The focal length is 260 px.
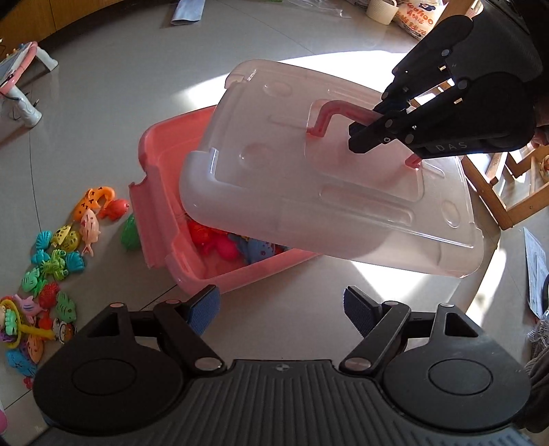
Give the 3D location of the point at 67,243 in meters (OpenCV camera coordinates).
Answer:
(-0.336, 0.023, 0.298)

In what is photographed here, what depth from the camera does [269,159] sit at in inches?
7.33

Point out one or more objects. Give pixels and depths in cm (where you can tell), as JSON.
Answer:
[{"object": "translucent white lid", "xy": [292, 192], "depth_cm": 17.8}, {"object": "wooden chair", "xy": [508, 185]}, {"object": "pink bin", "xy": [165, 220], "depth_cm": 20.7}]

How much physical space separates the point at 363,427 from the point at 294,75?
0.899 ft

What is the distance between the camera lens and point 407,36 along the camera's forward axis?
3.157 feet

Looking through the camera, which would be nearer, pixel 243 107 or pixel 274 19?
pixel 243 107

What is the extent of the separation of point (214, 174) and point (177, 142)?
0.131m

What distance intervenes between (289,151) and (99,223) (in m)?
0.336

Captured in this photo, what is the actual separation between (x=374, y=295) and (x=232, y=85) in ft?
1.179

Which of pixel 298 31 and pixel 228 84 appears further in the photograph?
pixel 298 31

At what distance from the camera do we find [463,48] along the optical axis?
0.109 meters

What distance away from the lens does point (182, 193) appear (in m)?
0.169

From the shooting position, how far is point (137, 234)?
0.322m

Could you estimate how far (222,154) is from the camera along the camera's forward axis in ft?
0.594

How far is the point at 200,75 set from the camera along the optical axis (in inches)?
19.84

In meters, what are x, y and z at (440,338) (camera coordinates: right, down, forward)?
(0.052, 0.036, 0.066)

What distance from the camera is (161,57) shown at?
513 millimetres

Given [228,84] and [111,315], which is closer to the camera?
[111,315]
